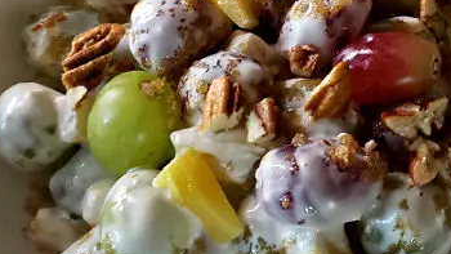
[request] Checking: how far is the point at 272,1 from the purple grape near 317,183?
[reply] approximately 0.051 m
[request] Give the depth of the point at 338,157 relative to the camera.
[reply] approximately 0.304 m
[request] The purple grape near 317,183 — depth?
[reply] approximately 0.303 m
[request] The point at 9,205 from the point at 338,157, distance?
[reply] approximately 0.083 m
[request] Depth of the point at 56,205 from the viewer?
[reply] approximately 0.333 m
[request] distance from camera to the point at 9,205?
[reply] approximately 0.331 m
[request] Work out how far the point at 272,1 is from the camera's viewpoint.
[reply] approximately 0.335 m
